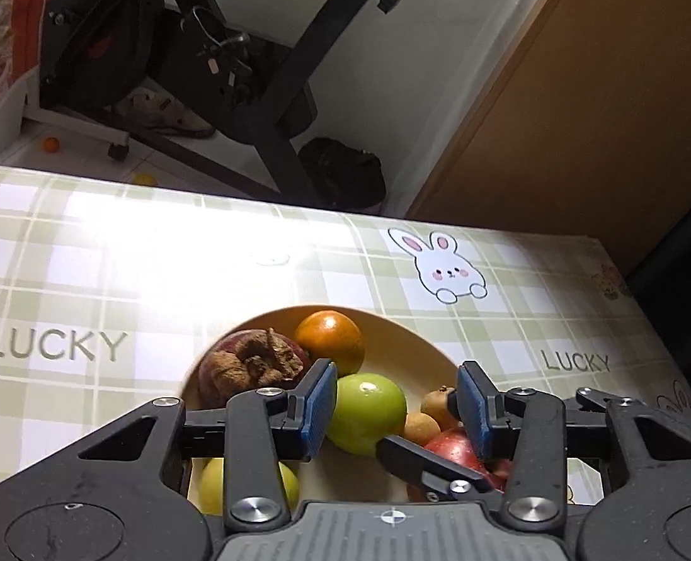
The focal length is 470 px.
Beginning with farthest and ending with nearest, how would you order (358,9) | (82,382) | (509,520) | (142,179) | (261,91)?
(142,179)
(261,91)
(358,9)
(82,382)
(509,520)

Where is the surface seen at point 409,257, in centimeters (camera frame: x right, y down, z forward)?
(5.5, -2.0, 40.1)

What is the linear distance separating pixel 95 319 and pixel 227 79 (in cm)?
80.4

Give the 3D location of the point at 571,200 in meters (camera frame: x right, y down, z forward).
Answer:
(0.285, -0.101, 0.545)

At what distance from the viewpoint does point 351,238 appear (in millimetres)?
391

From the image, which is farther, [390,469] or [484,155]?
[484,155]

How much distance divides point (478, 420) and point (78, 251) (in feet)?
0.909

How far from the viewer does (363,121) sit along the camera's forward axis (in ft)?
4.026

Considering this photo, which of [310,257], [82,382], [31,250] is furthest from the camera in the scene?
[310,257]

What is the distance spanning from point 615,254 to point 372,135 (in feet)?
2.698

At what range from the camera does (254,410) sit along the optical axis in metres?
0.101

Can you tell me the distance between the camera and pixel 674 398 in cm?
40.0

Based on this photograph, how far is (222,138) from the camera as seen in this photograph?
3.743 ft

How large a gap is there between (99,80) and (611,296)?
1.105m

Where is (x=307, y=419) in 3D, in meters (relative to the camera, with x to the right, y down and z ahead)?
(-0.010, 0.034, 0.112)

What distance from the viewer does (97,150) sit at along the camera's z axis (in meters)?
1.014

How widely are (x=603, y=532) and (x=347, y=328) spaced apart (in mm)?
221

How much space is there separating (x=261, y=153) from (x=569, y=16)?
719 millimetres

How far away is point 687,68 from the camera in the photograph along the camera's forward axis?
0.386 meters

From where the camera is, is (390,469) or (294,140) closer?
(390,469)

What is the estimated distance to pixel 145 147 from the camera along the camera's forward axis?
1.079 metres

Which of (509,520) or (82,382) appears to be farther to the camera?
(82,382)

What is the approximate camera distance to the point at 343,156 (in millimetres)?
1182
